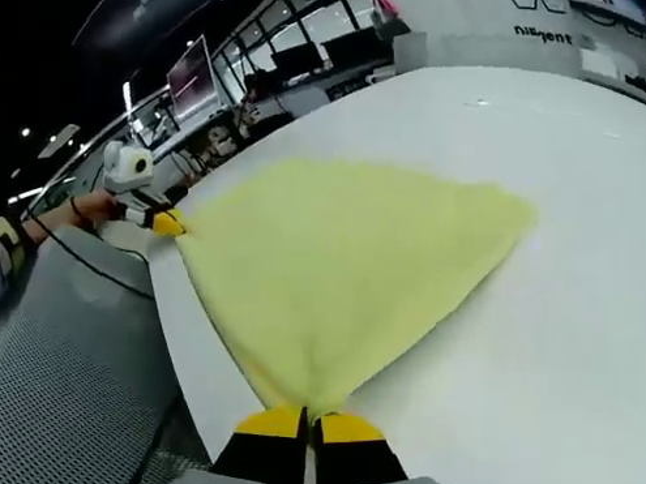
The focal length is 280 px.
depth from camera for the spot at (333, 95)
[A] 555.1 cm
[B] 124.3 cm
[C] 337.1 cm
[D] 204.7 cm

[D] 204.7 cm

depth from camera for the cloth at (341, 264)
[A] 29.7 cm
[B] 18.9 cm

[B] 18.9 cm

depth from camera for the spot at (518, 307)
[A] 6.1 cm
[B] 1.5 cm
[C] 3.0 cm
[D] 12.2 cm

[D] 12.2 cm

